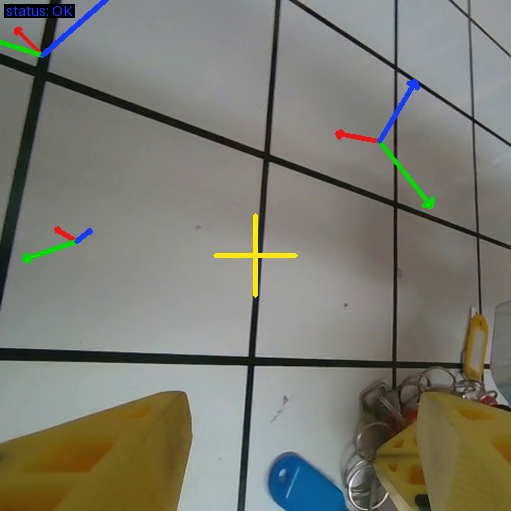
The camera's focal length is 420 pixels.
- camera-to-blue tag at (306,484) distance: 0.198 m
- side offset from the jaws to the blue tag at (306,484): right by 0.002 m
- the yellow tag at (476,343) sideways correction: right by 0.128 m
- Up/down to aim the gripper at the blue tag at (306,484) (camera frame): down
